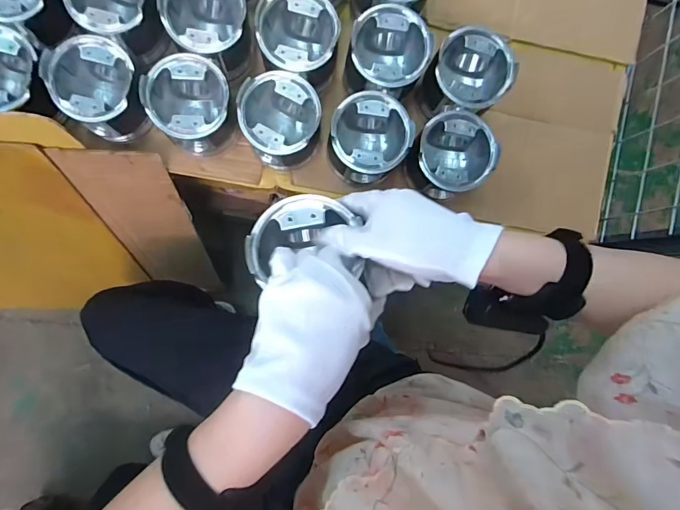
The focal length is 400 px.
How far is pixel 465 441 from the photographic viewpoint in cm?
25.4

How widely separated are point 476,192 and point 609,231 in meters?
0.222

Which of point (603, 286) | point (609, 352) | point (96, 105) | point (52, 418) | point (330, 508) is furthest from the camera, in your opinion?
point (52, 418)

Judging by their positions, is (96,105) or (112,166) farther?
(112,166)

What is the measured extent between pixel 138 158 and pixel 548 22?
719 millimetres

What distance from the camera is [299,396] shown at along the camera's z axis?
0.856ft

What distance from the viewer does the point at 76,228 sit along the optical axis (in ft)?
2.225

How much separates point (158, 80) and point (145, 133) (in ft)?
0.295

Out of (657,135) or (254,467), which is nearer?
(254,467)

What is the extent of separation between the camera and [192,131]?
486mm

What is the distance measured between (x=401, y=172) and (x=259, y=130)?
213 mm

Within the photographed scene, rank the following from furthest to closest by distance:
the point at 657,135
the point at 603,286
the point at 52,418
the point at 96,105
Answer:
the point at 52,418, the point at 657,135, the point at 96,105, the point at 603,286

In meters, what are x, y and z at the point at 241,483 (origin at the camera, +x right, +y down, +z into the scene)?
(-0.064, 0.149, 0.250)

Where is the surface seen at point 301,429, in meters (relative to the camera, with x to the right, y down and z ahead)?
(-0.028, 0.123, 0.275)

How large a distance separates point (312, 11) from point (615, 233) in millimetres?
532

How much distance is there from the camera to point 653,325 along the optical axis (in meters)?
0.280

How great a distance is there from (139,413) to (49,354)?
11.18 inches

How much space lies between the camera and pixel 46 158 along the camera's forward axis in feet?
1.735

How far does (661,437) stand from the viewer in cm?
19.5

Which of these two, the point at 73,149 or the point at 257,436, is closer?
the point at 257,436

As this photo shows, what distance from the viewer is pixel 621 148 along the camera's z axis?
2.140 feet

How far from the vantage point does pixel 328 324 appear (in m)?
0.282

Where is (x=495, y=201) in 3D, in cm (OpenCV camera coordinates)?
(22.5, -7.5, 60.6)
